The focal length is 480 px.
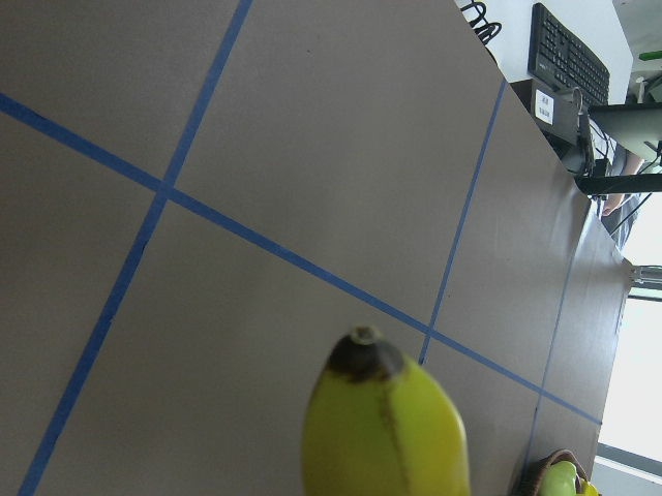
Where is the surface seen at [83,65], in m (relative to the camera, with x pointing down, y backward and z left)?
(-0.125, -0.323, 0.167)

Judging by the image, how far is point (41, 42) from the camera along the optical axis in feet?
1.001

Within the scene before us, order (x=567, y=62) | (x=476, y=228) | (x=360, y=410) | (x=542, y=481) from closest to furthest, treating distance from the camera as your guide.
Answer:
1. (x=360, y=410)
2. (x=476, y=228)
3. (x=542, y=481)
4. (x=567, y=62)

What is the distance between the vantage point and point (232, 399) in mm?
421

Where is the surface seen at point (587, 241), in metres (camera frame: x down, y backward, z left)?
(-0.018, -0.992, -0.529)

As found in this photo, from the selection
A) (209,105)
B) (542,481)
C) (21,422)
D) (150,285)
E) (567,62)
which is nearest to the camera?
(21,422)

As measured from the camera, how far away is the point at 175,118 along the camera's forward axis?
1.212 feet

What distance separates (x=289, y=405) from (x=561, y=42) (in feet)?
3.280

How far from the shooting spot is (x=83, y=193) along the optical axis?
32.8cm

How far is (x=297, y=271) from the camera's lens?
46.3cm

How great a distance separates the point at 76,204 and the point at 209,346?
0.504 feet

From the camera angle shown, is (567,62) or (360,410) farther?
(567,62)

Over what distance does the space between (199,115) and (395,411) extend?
32.7 cm

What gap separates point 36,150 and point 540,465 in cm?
90.5

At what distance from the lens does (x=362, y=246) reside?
0.525m

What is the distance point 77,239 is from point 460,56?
521 mm

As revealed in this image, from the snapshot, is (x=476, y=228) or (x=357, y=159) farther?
(x=476, y=228)

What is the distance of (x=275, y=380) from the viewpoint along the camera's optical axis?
45.3 cm

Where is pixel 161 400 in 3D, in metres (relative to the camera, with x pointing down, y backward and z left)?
(0.118, -0.376, 0.133)

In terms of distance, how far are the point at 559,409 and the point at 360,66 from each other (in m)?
0.792

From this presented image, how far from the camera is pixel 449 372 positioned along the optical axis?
66.1 centimetres

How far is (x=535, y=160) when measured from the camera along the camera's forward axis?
80.2 centimetres

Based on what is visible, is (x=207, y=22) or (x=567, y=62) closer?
(x=207, y=22)
